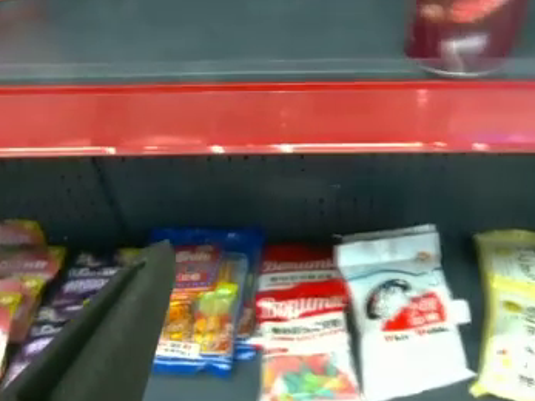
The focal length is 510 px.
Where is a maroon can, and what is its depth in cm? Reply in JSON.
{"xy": [464, 28], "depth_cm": 27.6}
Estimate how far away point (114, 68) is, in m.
0.302
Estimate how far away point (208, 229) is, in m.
0.768
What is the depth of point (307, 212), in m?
0.756
